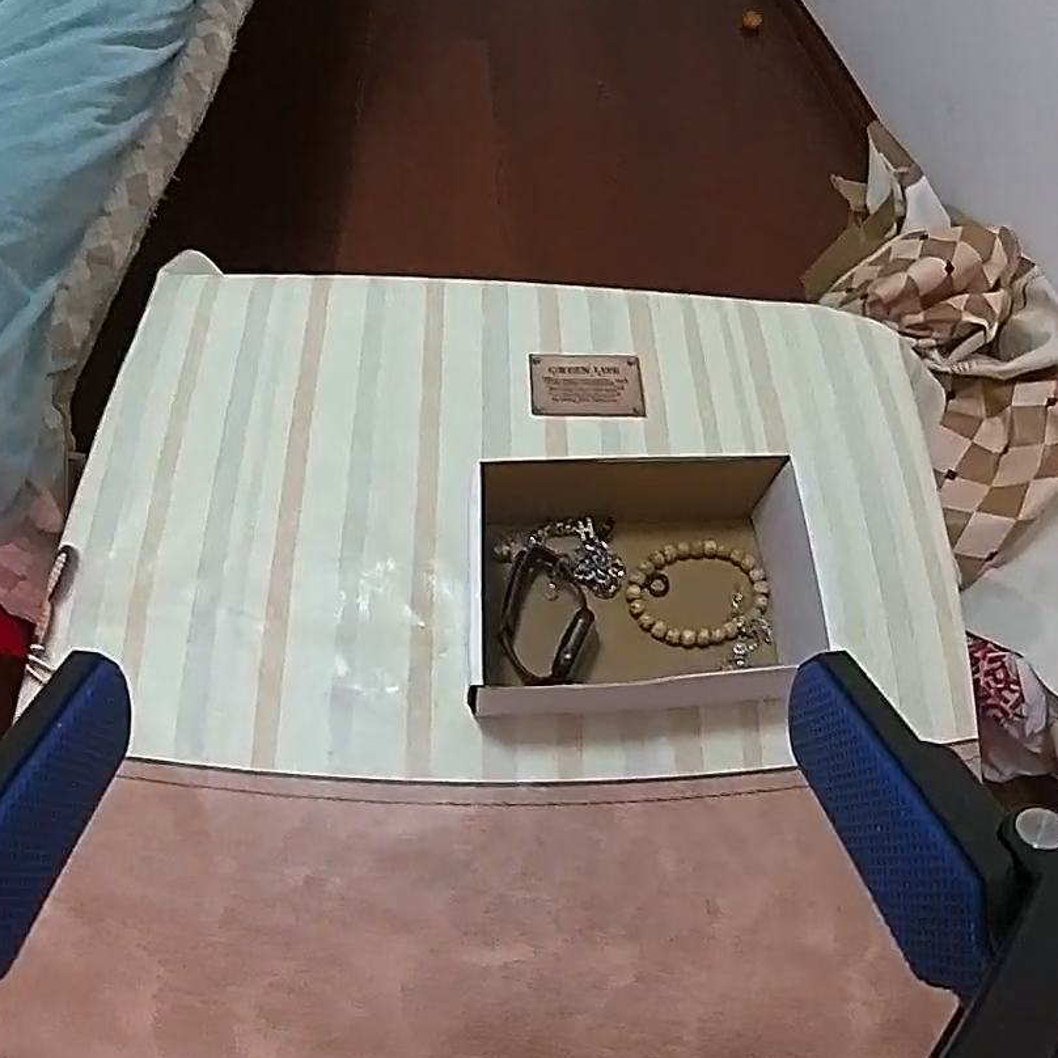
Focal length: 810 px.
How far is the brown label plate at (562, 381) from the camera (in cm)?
54.5
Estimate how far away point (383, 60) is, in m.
1.536
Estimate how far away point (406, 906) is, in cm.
35.7
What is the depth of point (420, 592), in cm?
45.4
